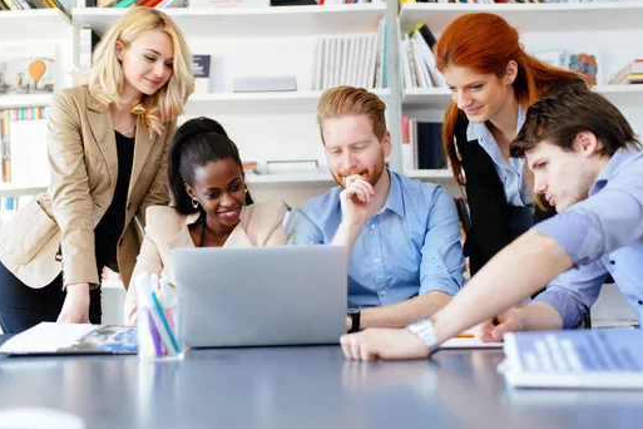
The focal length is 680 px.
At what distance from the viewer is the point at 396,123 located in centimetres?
289

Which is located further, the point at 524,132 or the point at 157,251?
the point at 157,251

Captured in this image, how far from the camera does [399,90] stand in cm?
294

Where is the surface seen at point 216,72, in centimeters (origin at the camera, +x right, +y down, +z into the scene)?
(-48, -65, 315)

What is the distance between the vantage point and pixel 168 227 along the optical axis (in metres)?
1.85

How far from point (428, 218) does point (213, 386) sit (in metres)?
1.06

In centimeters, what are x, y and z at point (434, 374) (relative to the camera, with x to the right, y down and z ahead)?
(14, 20, 86)

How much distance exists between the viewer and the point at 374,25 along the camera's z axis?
307 centimetres

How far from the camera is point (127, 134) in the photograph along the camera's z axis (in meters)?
2.06

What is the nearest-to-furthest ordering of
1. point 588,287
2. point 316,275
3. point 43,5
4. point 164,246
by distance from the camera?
point 316,275, point 588,287, point 164,246, point 43,5

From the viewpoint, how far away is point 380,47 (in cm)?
290

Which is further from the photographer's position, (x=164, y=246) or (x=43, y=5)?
(x=43, y=5)

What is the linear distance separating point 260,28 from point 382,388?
252 centimetres

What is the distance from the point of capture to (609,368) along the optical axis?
737 mm

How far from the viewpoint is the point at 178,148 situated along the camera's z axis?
1.95 metres

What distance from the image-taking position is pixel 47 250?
1981 millimetres

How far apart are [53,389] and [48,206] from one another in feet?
4.18

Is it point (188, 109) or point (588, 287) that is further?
point (188, 109)

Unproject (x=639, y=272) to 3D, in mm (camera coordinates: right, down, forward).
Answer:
(605, 111, 1286)

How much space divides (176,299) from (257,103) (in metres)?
1.90

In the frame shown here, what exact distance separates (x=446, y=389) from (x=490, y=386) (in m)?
0.05

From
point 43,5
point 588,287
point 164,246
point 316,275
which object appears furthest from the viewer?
point 43,5

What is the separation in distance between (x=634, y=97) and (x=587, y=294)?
184 centimetres
